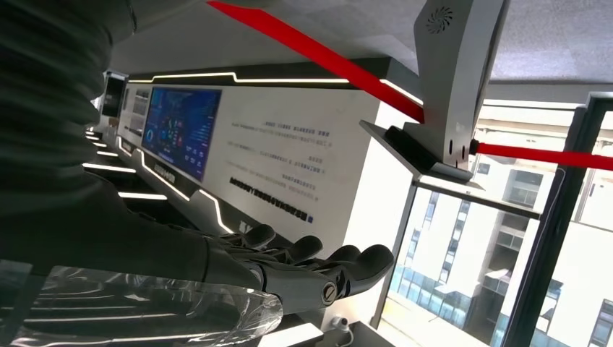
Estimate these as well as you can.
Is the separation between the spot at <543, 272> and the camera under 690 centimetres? Yes.
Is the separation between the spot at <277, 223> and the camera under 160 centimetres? No.
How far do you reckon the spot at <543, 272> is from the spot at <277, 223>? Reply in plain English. The distance separating the spot at <543, 272> and the spot at <277, 223> is roughly 2649 millimetres.
